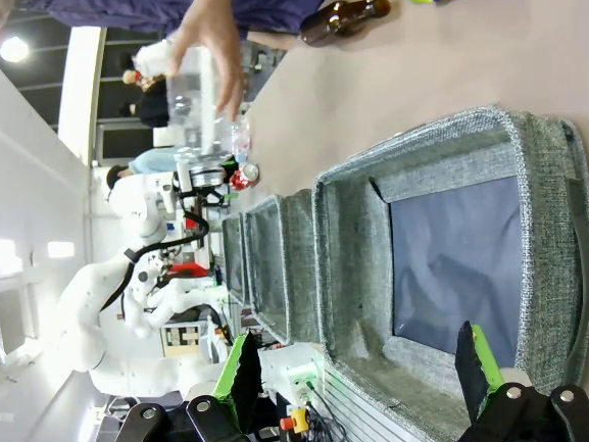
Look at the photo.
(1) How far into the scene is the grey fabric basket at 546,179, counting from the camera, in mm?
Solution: 174 mm.
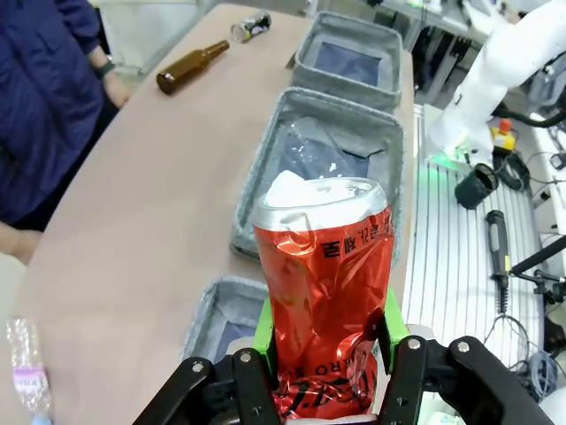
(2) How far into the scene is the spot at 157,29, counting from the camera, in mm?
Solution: 1859 mm.
